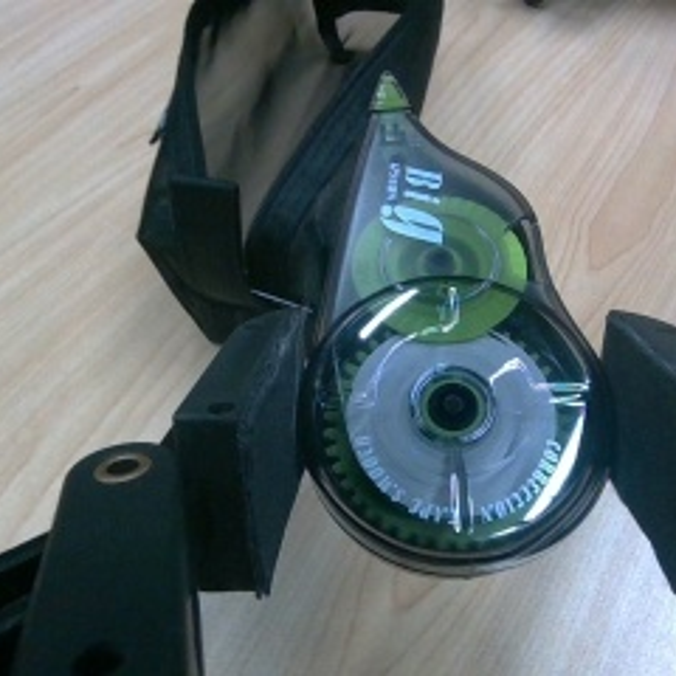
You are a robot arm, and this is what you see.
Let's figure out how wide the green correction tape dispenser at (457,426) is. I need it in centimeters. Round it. Approximately 5 centimeters
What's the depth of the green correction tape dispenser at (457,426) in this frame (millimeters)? Approximately 93 millimeters
